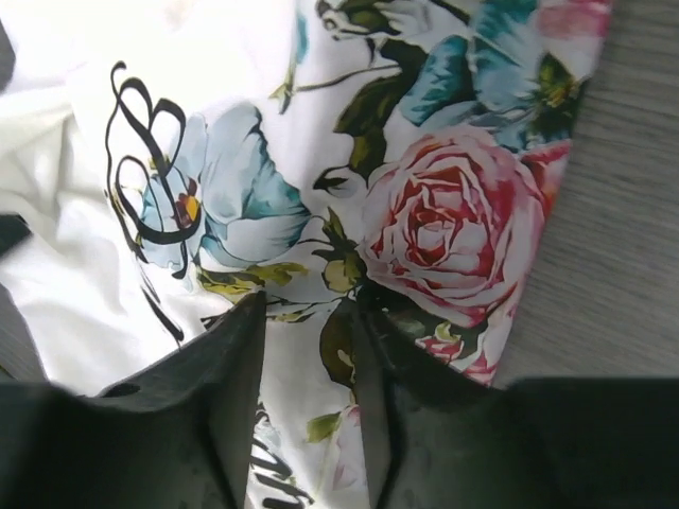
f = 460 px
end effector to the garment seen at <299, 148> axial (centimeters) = 1.4
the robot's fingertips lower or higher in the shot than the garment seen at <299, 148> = lower
